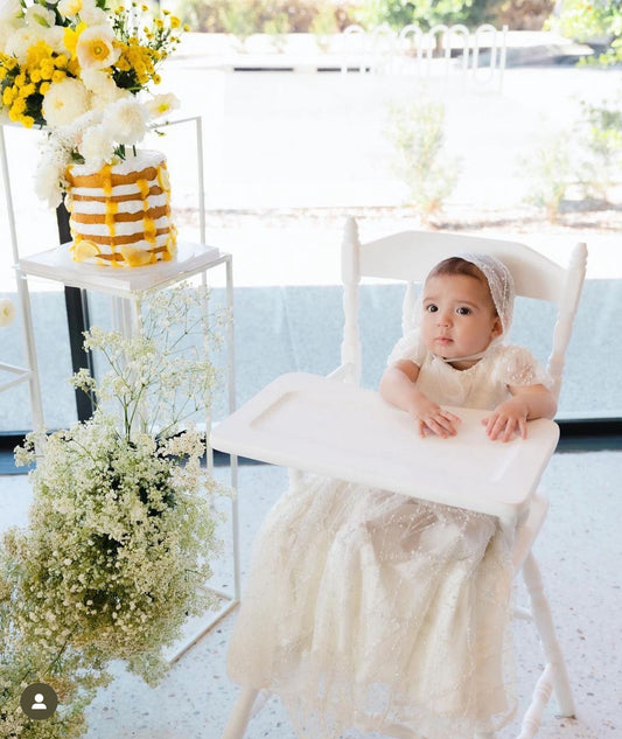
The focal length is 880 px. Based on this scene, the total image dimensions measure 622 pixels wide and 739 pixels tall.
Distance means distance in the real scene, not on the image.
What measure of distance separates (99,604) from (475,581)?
2.16 ft

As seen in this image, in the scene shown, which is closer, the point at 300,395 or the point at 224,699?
the point at 300,395

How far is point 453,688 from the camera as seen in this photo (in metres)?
1.29

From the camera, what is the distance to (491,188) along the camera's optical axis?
254cm

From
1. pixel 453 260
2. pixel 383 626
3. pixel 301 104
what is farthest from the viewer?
pixel 301 104

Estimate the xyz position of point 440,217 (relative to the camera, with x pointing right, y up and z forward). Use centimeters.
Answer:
(38, 45, 258)

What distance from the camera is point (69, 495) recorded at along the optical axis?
1.54 metres

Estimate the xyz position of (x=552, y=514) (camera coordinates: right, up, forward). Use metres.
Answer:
(0.66, -0.40, 2.41)

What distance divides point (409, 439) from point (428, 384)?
0.94ft

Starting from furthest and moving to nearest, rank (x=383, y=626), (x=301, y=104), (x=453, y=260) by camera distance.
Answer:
(x=301, y=104) → (x=453, y=260) → (x=383, y=626)

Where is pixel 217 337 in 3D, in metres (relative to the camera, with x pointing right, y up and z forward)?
(-0.17, 0.06, 1.60)

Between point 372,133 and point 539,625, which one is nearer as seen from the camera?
point 539,625

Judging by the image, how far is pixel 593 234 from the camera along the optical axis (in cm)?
267

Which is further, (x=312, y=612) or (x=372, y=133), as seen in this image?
(x=372, y=133)

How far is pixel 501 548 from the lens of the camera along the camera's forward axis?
138 cm

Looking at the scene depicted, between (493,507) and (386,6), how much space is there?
159cm

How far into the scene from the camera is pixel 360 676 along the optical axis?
1.36 m

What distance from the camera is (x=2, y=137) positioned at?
1.76m

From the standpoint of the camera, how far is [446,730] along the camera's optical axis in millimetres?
1345

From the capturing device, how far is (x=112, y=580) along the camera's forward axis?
1.54 metres

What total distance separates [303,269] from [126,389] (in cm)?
125

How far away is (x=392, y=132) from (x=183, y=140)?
1.89 ft

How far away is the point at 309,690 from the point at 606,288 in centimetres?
191
